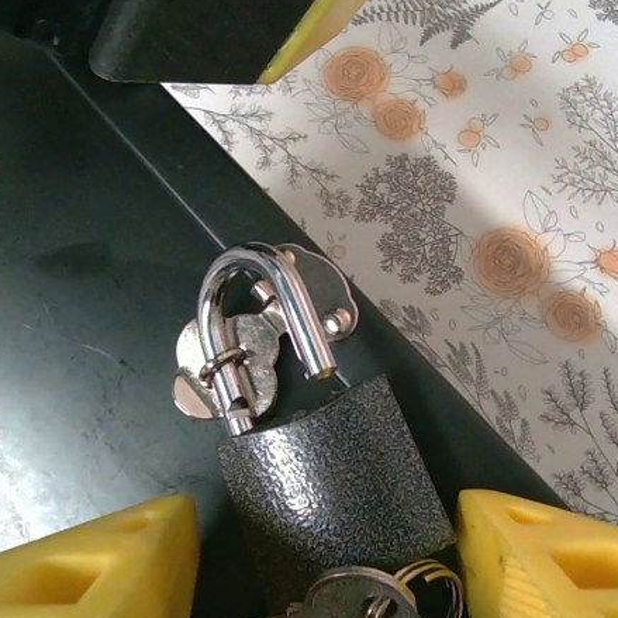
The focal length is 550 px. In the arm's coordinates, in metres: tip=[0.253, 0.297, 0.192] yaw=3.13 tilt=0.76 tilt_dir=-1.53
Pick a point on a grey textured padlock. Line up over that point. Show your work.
Grey textured padlock: at (331, 479)
Going straight down, the gripper lands at: (327, 518)
Offset right in the image: about 0.001 m
Offset up in the image: about 0.006 m
Image right, in the arm's axes = (cos(yaw), sin(yaw)) = (cos(3.13), sin(3.13)) = (-1.000, 0.012)
Image up, in the arm's axes = (-sin(yaw), cos(yaw)) = (-0.012, -1.000)
Move = offset right * image right + offset up * image up = 0.001 * (-1.000, 0.012) + 0.006 * (-0.012, -1.000) = (-0.001, -0.006) m
Target = tip + move = (0.253, 0.297) + (-0.001, -0.006) = (0.252, 0.291) m
Distance to move = sqrt((-0.001)^2 + (-0.006)^2) = 0.006 m
Lined up already (within 0.02 m)? 0.006 < 0.02, so yes
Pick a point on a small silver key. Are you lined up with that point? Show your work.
Small silver key: at (352, 611)
Going straight down, the gripper lands at: (327, 518)
Offset right in the image: about 0.004 m
Offset up in the image: about -0.013 m
Image right, in the arm's axes = (cos(yaw), sin(yaw)) = (cos(3.13), sin(3.13)) = (-1.000, 0.012)
Image up, in the arm's axes = (-sin(yaw), cos(yaw)) = (-0.012, -1.000)
Move = offset right * image right + offset up * image up = 0.004 * (-1.000, 0.012) + (-0.013) * (-0.012, -1.000) = (-0.004, 0.013) m
Target = tip + move = (0.253, 0.297) + (-0.004, 0.013) = (0.249, 0.310) m
Distance to move = sqrt((-0.004)^2 + 0.013^2) = 0.014 m
Lined up (within 0.02 m)? 0.014 < 0.02, so yes
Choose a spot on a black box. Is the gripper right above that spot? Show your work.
Black box: at (21, 324)
Going straight down, the gripper lands at: (327, 518)
Offset right in the image: about -0.065 m
Offset up in the image: about 0.039 m
Image right, in the arm's axes = (cos(yaw), sin(yaw)) = (cos(3.13), sin(3.13)) = (-1.000, 0.012)
Image up, in the arm's axes = (-sin(yaw), cos(yaw)) = (-0.012, -1.000)
Move = offset right * image right + offset up * image up = -0.065 * (-1.000, 0.012) + 0.039 * (-0.012, -1.000) = (0.065, -0.040) m
Target = tip + move = (0.253, 0.297) + (0.065, -0.040) = (0.318, 0.257) m
Distance to move = sqrt(0.065^2 + (-0.040)^2) = 0.076 m
Lined up (within 0.02 m)? 0.076 >= 0.02, so no
